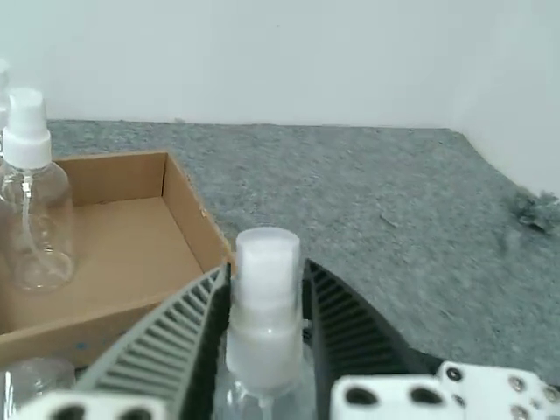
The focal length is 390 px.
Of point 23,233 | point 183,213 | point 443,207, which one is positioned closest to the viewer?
point 23,233

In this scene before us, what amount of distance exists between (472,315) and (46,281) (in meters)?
0.448

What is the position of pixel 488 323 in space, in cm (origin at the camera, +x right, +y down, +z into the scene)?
(24.5, 12.9, 46.2)

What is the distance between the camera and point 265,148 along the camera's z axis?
0.595m

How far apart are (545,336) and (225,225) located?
1.330 ft

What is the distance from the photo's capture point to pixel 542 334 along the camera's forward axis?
0.474 meters

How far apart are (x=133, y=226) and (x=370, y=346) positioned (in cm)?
37.6

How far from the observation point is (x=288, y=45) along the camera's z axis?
22.90 inches

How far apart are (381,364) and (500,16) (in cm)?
80.4

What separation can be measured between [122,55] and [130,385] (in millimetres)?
526

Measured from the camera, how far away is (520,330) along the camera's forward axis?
18.45 inches

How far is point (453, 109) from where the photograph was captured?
819 millimetres

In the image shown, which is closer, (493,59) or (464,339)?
(464,339)

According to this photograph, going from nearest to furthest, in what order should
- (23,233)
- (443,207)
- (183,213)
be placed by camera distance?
(23,233), (183,213), (443,207)

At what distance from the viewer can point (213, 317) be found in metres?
0.105

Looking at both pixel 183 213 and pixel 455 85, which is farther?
pixel 455 85

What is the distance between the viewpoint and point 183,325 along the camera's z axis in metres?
0.097

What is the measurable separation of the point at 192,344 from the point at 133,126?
532 millimetres

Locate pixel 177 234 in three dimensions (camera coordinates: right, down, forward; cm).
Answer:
(-11.1, 2.4, 43.0)

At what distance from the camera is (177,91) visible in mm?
571

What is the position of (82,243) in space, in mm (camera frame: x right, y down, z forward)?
(-192, 30, 388)

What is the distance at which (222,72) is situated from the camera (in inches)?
22.60

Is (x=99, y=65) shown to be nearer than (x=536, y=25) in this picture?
Yes
